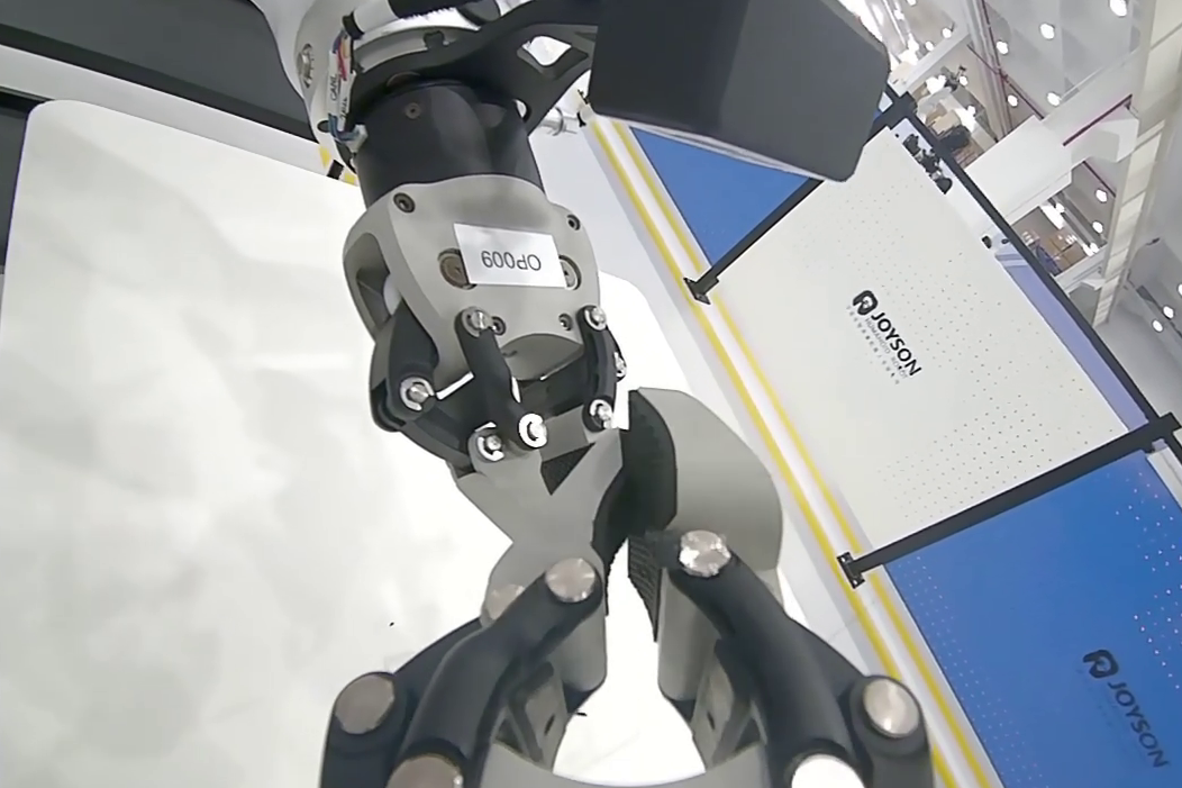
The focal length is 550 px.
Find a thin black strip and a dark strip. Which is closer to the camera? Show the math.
Thin black strip: at (1138, 441), depth ≈ 138.6 cm
Dark strip: at (893, 116), depth ≈ 163.2 cm
Comparison: 138.6 < 163.2
Closer to the camera: thin black strip
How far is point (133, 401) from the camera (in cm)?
25.7
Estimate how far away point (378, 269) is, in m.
0.159
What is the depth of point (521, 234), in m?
0.168
